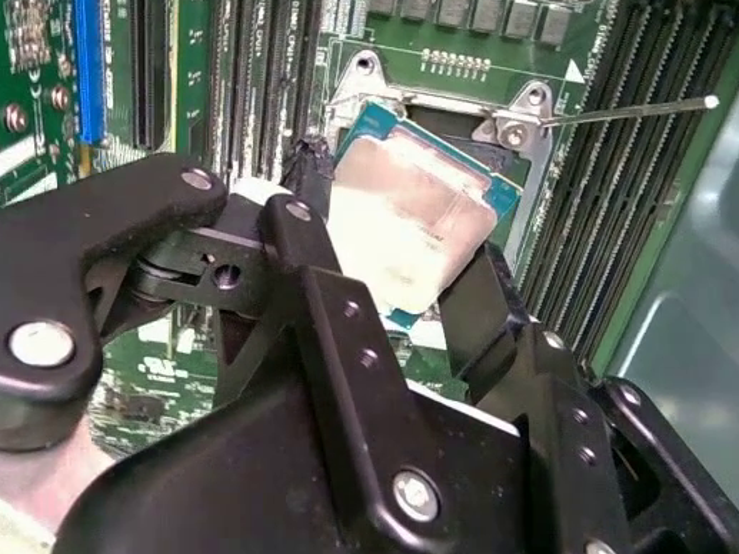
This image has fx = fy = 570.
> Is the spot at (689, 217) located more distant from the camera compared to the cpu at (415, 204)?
yes
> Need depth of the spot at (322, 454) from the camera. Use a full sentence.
The spot at (322, 454) appears at a camera distance of 7.1 cm.
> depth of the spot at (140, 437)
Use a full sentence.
Along the camera's viewing axis, the spot at (140, 437) is 25.9 cm out.
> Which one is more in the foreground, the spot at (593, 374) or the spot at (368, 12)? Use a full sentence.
Of the two, the spot at (593, 374) and the spot at (368, 12), the one nearest the camera is the spot at (368, 12).
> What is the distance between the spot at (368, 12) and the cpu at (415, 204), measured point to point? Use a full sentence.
The spot at (368, 12) and the cpu at (415, 204) sit about 6.8 cm from each other.
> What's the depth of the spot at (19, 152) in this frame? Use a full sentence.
The range from the camera to the spot at (19, 152) is 14.4 cm.
